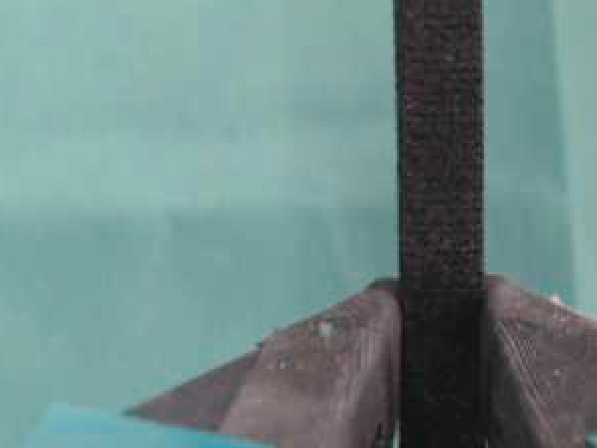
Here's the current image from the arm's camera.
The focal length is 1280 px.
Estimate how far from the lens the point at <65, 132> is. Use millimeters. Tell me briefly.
About 336 mm.

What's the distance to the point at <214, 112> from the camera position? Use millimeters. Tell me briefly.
Close to 338 mm.

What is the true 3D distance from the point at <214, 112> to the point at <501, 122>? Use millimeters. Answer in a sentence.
That's roughly 76 mm.

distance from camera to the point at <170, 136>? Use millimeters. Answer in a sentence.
It's about 336 mm away.

